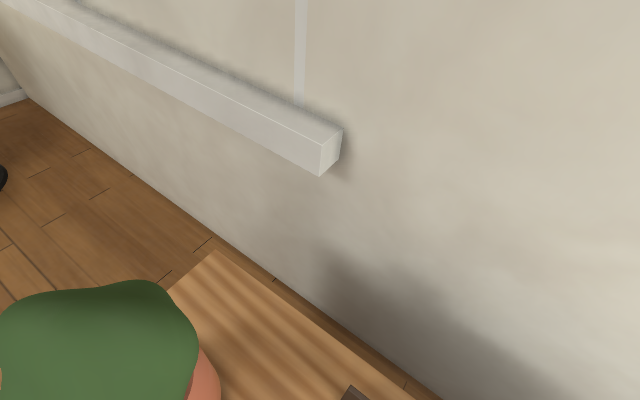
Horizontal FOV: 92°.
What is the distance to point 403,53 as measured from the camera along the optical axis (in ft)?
1.85

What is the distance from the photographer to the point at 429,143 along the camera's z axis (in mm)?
638

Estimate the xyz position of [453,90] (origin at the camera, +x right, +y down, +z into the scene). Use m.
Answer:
(0.236, -0.193, 0.550)

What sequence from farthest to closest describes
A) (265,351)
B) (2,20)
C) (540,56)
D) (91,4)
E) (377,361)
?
(2,20)
(377,361)
(91,4)
(265,351)
(540,56)

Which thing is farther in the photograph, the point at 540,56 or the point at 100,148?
the point at 100,148

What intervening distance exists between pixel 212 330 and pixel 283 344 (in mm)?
155

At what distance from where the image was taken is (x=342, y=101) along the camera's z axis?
70.5cm

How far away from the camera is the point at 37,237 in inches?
65.14

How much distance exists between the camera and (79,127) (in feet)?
6.97

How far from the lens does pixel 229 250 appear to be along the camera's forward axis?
1691 millimetres

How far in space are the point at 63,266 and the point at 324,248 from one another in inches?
54.06

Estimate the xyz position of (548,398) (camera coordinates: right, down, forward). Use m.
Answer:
(0.654, 0.568, 0.892)

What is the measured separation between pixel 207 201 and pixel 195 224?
0.32m

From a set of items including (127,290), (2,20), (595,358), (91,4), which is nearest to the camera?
(127,290)

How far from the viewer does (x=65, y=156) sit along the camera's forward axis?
6.802ft

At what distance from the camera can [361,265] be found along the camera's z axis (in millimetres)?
1060

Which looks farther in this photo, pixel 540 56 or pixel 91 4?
pixel 91 4

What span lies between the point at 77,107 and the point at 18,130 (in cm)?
74.5

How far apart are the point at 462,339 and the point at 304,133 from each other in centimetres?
79.7

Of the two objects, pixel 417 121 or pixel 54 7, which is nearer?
pixel 417 121

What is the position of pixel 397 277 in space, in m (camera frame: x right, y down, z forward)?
(0.243, 0.243, 0.978)

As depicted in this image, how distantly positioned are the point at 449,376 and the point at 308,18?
4.102ft

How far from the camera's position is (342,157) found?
0.81m
